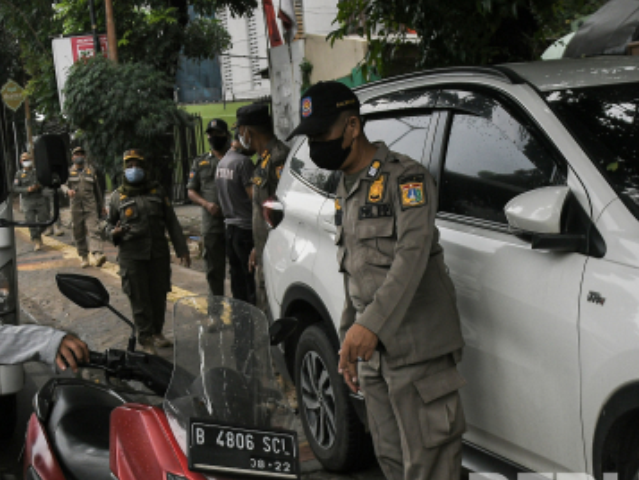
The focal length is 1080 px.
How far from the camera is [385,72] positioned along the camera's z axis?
28.8 feet

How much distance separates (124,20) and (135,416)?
17.9 m

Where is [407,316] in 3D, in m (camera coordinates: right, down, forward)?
(0.31, 0.27, 3.83)

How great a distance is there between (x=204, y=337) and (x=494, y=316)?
50.4 inches

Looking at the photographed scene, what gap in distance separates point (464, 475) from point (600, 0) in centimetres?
1169

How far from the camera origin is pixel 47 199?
21.8m

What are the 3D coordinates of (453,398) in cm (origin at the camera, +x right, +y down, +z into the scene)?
(48, 57, 385)

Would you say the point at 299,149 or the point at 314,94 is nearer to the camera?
the point at 314,94

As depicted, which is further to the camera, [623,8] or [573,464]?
[623,8]

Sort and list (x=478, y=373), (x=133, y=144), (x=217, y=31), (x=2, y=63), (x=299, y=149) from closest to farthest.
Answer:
(x=478, y=373), (x=299, y=149), (x=133, y=144), (x=217, y=31), (x=2, y=63)

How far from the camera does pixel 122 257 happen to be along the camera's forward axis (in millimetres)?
8705

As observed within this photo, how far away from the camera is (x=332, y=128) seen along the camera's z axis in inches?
153

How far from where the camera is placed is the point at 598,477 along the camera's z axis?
11.4 ft

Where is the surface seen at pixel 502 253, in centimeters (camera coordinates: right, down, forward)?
(68, 5, 397)

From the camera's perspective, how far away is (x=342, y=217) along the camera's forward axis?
13.4 feet

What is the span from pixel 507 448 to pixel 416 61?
205 inches

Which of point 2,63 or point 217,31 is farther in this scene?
point 2,63

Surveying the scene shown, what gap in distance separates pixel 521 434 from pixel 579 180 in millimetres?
949

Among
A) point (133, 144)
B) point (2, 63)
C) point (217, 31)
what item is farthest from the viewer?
point (2, 63)

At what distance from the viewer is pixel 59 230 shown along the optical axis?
23637 mm

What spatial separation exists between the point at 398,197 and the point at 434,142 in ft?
2.87

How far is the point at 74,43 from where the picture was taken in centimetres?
1799

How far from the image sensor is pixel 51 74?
77.1 feet
